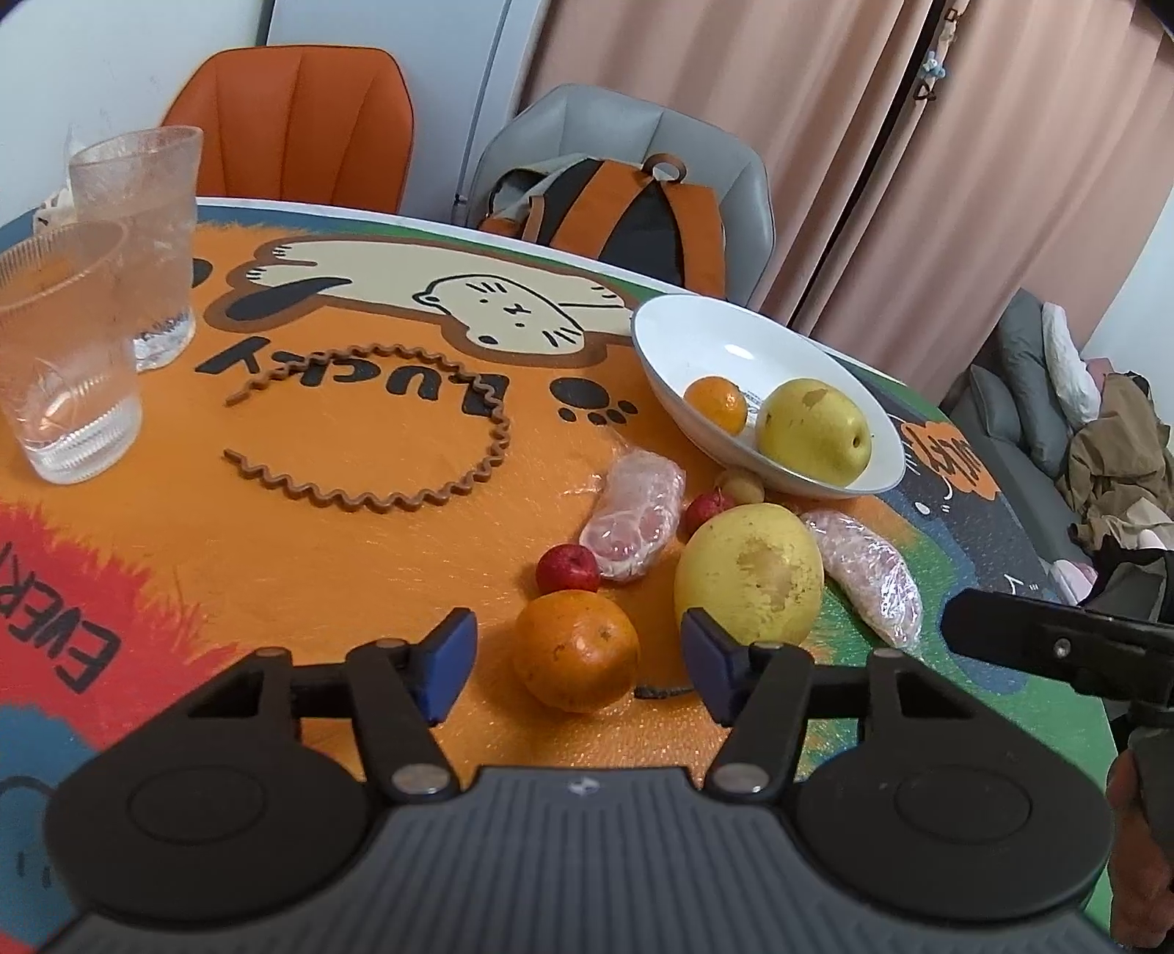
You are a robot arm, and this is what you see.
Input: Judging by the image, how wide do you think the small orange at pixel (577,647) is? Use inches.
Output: 1.6
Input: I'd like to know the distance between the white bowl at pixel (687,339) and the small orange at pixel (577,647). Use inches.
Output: 10.9
